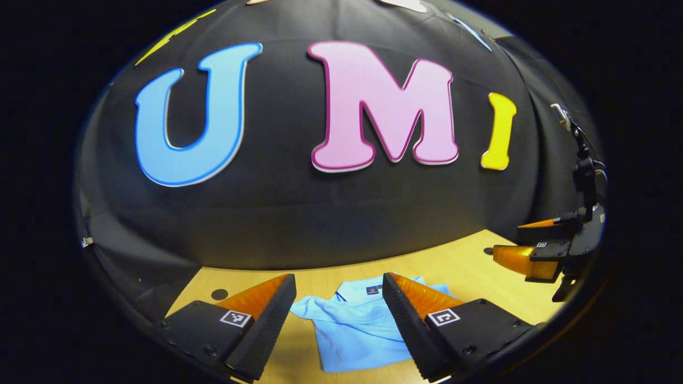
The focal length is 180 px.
Depth-wise, how much farther is the wooden table at pixel (462, 268) than the shirt at pixel (355, 332)? Measure in millimeters. A rough figure will do. Tell me briefly.
125 mm behind.

What distance separates the point at (370, 129) from the camera? Measure in millimeters. A rough figure will do. Tell me briefly.
About 294 mm from the camera.

distance from the point at (270, 136) to the point at (350, 72)? Measure in millimeters. A rough figure will do. Tell me briefly.
They're about 188 mm apart.

Let me know the depth of the point at (306, 125). Measure in millimeters. A rough figure will do. Tell me briefly.
It's 273 mm away.

how far behind the point at (270, 136), depth-wise, is the point at (319, 183)? Measure in millimeters. A rough figure will do. Tell me briefly.
50 mm more distance.

Give me the depth of the point at (240, 123). Measure in millimeters. A rough figure will do. Tell me briefly.
The camera is 244 mm from the point at (240, 123).

